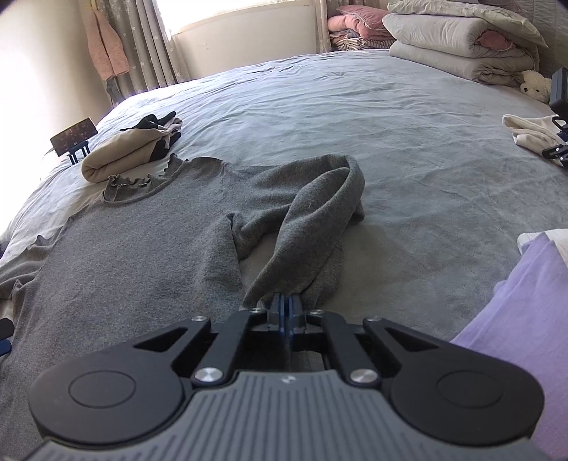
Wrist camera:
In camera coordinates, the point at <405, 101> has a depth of 44.2 centimetres.
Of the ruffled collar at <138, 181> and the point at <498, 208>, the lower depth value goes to the point at <498, 208>.
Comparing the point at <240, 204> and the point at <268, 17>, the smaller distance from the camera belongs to the point at <240, 204>.
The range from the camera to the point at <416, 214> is 21.1 centimetres.
